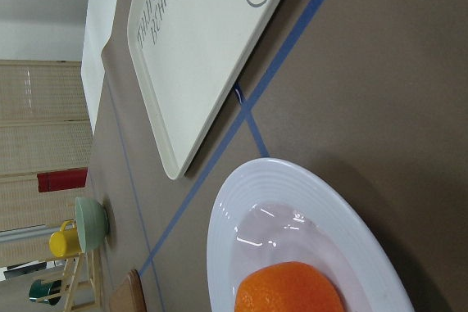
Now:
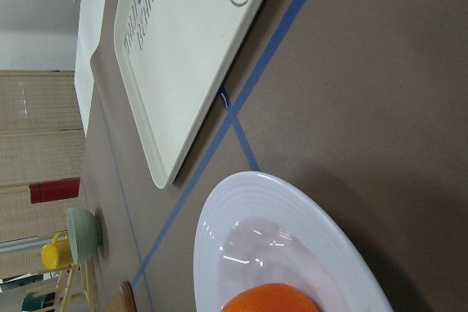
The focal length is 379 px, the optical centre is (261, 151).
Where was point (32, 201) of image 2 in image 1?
[40, 190]
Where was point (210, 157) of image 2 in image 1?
[222, 150]
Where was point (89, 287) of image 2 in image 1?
[95, 275]
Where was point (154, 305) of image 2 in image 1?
[162, 292]
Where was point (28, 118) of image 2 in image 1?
[34, 108]
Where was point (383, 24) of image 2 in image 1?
[394, 29]
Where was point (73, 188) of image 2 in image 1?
[80, 178]
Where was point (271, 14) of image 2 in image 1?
[287, 15]
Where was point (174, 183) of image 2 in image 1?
[186, 175]
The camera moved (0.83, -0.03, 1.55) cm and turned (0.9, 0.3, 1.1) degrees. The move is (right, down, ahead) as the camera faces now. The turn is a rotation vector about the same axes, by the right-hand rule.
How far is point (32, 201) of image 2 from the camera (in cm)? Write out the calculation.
Same point in image 1: (40, 190)
Lens distortion: small
With the camera's turn undone = (40, 190) rotated by (-0.9, -0.3, -1.1) degrees = (38, 200)
Parallax in x = 38 - 32 = 6 px, too small to triangulate
Estimated depth ≈ 120.3 cm
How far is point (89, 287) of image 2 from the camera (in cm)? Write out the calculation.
Same point in image 1: (95, 275)
Lens distortion: small
With the camera's turn undone = (95, 275) rotated by (-0.9, -0.3, -1.1) degrees = (94, 285)
Parallax in x = 94 - 89 = 5 px, too small to triangulate
Estimated depth ≈ 106.3 cm
